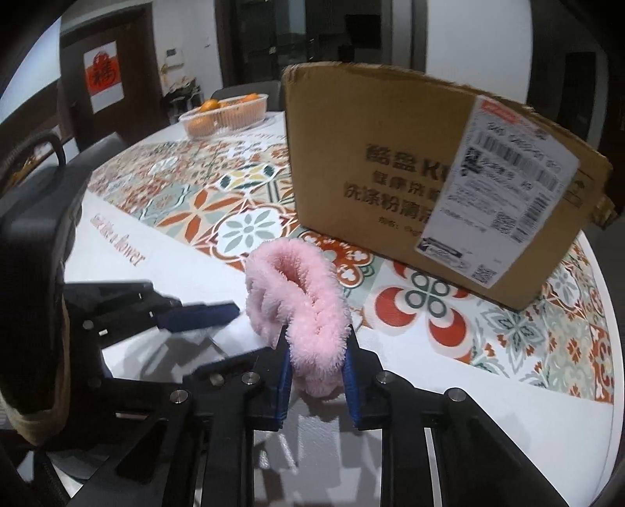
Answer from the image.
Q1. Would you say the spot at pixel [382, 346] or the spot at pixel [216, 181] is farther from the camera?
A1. The spot at pixel [216, 181]

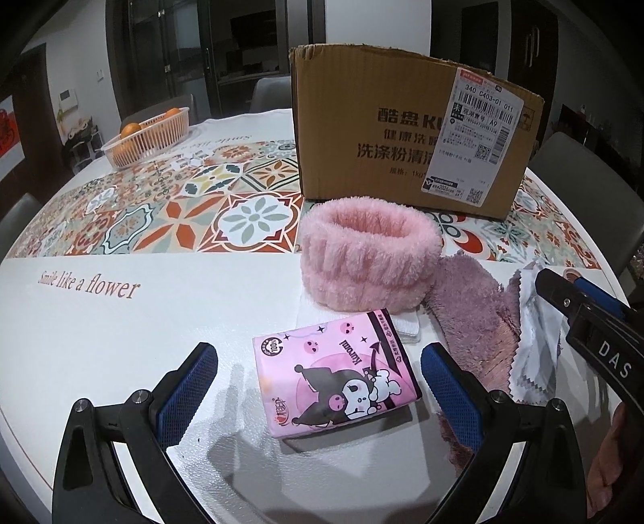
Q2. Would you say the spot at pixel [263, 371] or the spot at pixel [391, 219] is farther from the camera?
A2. The spot at pixel [391, 219]

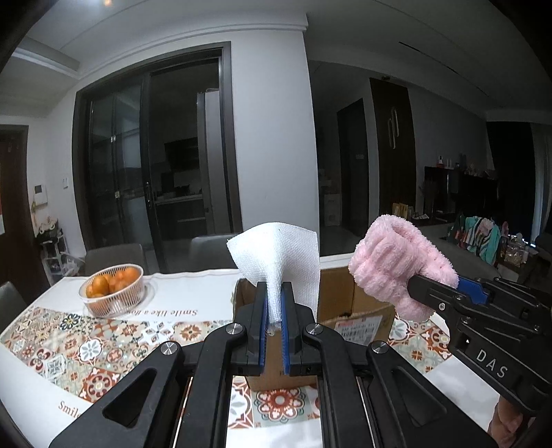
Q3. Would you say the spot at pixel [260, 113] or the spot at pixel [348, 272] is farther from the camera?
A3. The spot at pixel [260, 113]

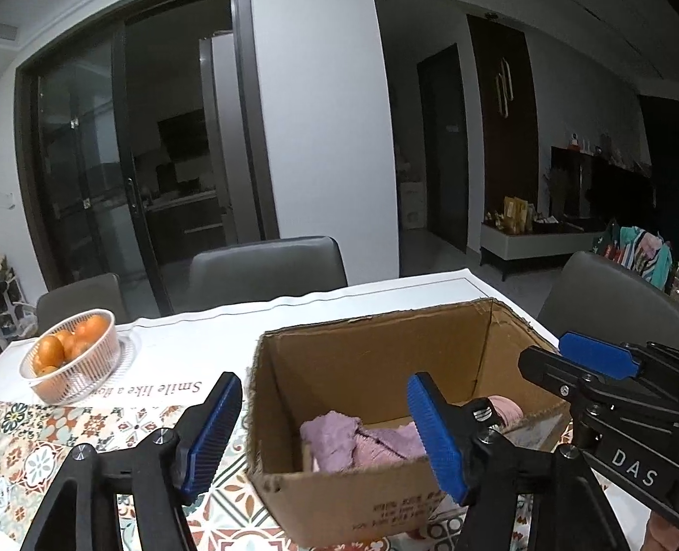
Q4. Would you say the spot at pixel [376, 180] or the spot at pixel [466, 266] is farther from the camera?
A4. The spot at pixel [466, 266]

